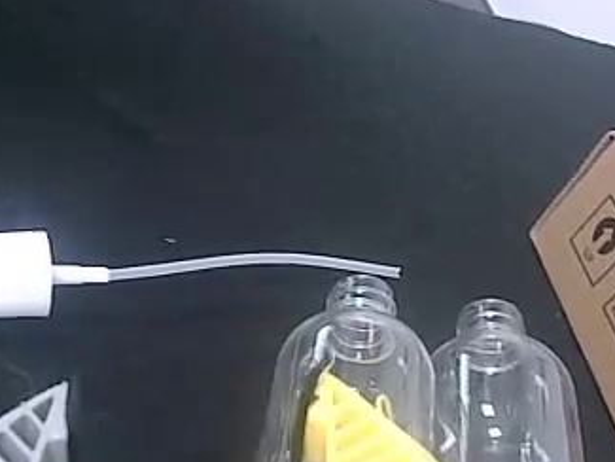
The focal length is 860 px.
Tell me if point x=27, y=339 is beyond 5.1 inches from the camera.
yes
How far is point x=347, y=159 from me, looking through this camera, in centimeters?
approx. 33.3 centimeters
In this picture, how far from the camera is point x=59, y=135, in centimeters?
approx. 28.2 centimeters
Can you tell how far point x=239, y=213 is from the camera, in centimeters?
approx. 28.9 centimeters
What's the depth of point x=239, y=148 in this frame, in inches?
approx. 12.3 inches
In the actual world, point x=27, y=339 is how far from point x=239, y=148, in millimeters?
approx. 120 millimeters
